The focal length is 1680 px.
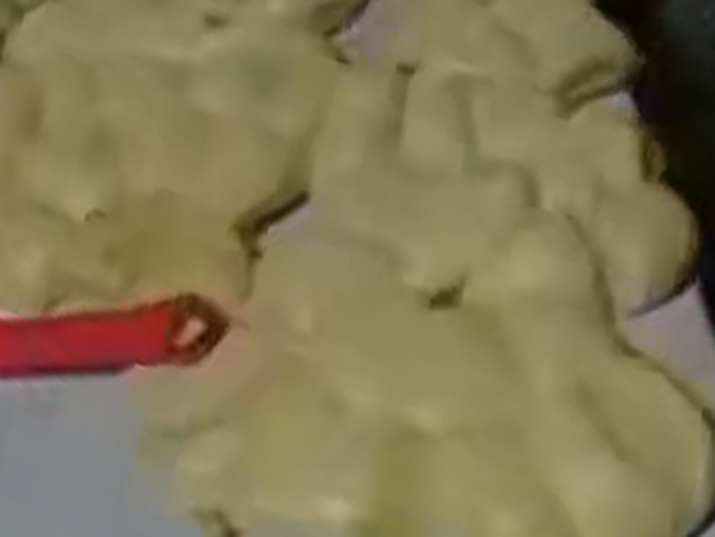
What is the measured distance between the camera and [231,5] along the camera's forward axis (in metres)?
0.676

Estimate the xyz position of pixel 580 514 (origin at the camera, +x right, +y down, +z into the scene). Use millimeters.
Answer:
(63, 70, 487)

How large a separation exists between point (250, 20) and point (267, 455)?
226mm

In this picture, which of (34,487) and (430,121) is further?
(430,121)

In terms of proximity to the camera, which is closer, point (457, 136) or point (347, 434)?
point (347, 434)

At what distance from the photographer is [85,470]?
507mm

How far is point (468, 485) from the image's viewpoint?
19.66 inches

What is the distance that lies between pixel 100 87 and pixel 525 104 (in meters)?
0.161

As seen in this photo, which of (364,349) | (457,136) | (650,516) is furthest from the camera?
(457,136)

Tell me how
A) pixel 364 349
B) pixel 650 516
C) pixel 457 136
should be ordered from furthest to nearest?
pixel 457 136 → pixel 364 349 → pixel 650 516

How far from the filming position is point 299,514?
0.493m

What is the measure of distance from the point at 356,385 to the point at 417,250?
69 millimetres

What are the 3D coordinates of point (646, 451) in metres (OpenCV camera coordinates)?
(0.083, 0.053, 0.497)

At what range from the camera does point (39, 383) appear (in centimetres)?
53.3

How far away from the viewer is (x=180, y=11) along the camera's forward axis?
66.6 cm

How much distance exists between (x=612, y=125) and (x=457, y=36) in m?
0.086

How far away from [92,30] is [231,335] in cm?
18.8

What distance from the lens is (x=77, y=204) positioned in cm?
59.5

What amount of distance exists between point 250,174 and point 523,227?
0.100 m

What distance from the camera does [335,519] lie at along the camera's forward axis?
1.614ft

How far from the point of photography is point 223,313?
1.765 ft

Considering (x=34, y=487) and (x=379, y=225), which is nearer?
(x=34, y=487)

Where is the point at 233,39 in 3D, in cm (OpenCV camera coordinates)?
(-4.8, -9.0, 65.2)
